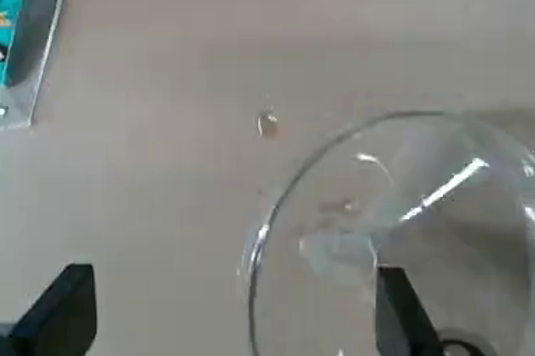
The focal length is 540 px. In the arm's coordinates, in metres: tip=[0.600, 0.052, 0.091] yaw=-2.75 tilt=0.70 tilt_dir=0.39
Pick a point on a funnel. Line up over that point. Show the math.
Funnel: pixel (418, 263)
Going straight down, the gripper lands at: (395, 203)
Error right in the image: about 0.011 m
Error up in the image: about -0.024 m
Image right, in the arm's axes = (cos(yaw), sin(yaw)) = (cos(-2.75), sin(-2.75)) = (-0.924, -0.382)
Image up, in the arm's axes = (-sin(yaw), cos(yaw)) = (0.382, -0.924)
Move = error right * image right + error up * image up = 0.011 * (-0.924, -0.382) + (-0.024) * (0.382, -0.924) = (-0.019, 0.018) m
Target = tip + move = (0.600, 0.052) + (-0.019, 0.018) = (0.581, 0.070) m
Distance to move = sqrt((-0.019)^2 + 0.018^2) = 0.026 m
Lined up before moving (within 0.02 m)? 0.026 >= 0.02, so no
